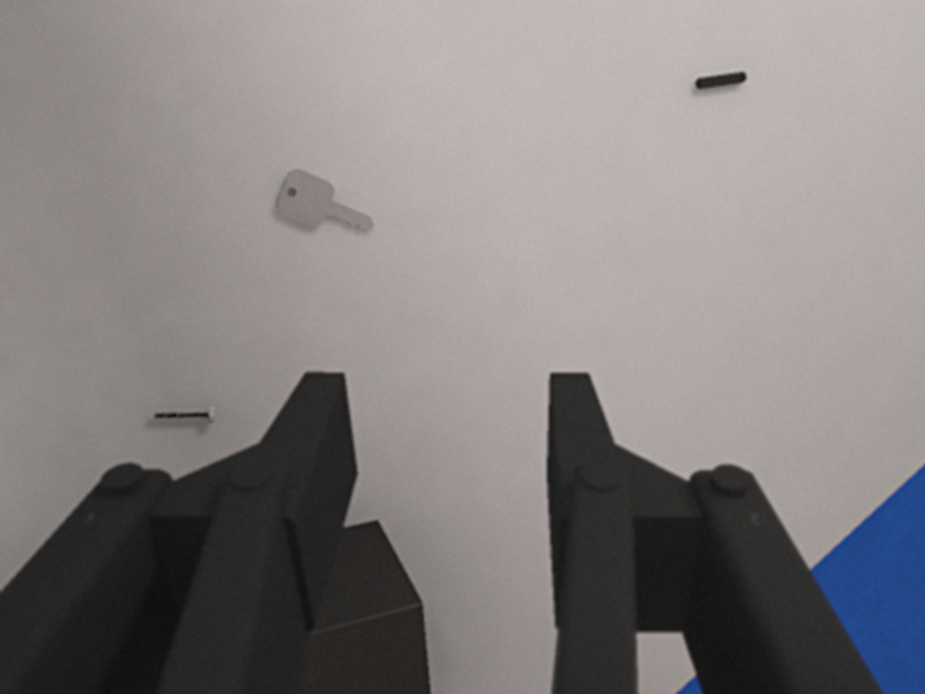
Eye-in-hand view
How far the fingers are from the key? About 256 mm
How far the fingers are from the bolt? About 266 mm
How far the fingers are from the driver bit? About 355 mm
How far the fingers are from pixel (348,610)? About 229 mm
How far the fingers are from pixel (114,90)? About 273 mm
